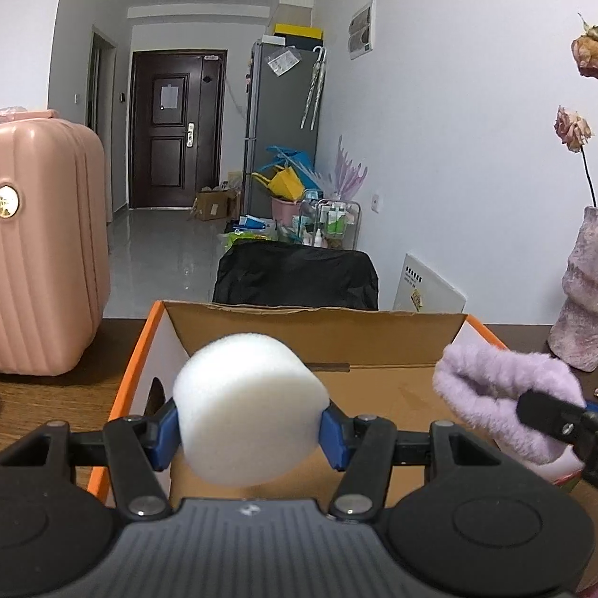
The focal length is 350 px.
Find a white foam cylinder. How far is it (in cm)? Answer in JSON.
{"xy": [250, 407], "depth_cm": 11.4}
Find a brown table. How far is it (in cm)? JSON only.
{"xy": [32, 411], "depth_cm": 26.2}
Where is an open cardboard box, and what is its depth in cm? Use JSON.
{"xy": [316, 326], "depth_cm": 33.3}
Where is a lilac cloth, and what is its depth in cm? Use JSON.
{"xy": [500, 402], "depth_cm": 15.7}
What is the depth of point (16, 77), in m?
1.615
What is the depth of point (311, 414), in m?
0.123
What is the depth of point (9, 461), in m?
0.069
